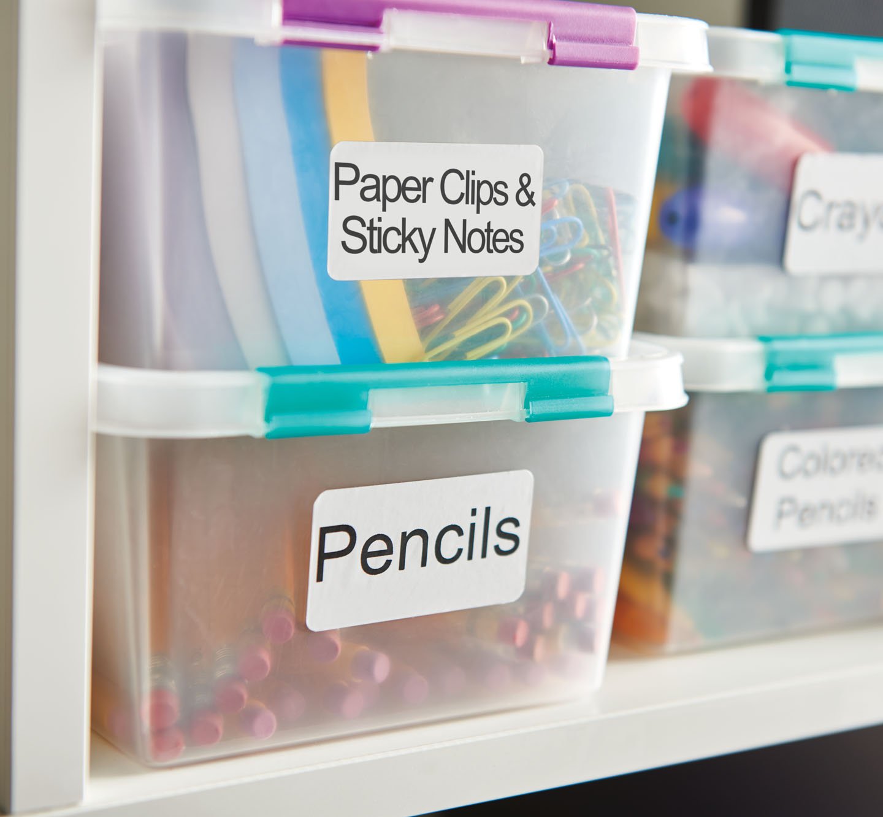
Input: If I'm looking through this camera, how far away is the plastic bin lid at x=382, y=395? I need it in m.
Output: Its depth is about 0.421 metres.
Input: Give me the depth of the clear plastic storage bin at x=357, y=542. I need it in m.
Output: The clear plastic storage bin at x=357, y=542 sits about 0.429 metres away.
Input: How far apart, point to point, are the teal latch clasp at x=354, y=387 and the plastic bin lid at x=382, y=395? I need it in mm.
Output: ~9 millimetres
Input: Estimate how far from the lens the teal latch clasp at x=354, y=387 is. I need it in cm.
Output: About 41.5 centimetres from the camera.
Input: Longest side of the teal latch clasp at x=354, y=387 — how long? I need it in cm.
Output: 8.1 centimetres end to end.
